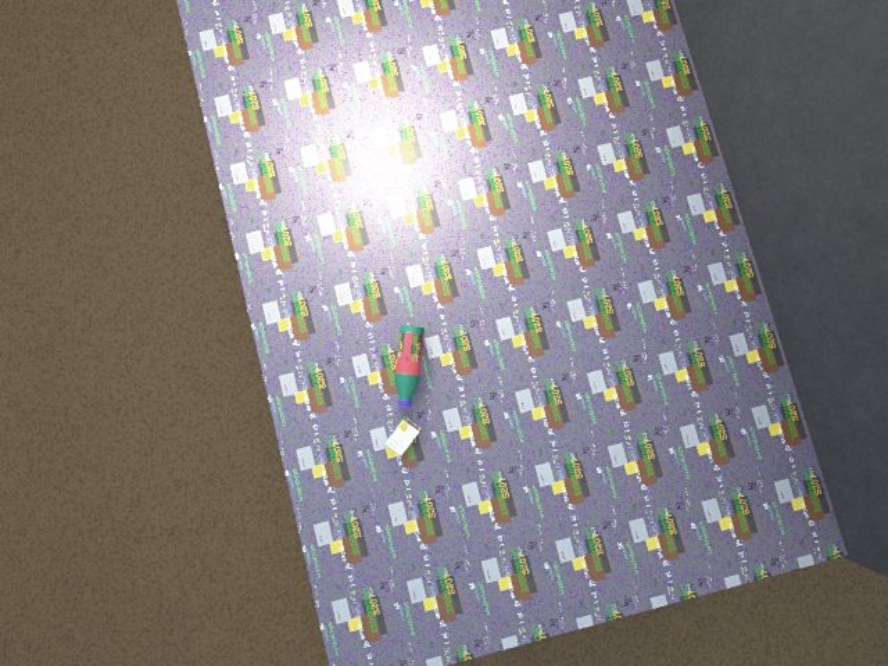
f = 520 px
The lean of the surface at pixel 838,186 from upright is 0°.
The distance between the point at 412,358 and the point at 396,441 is 19.2 centimeters.
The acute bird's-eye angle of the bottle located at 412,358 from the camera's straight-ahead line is 2°.
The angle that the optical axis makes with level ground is 85°.
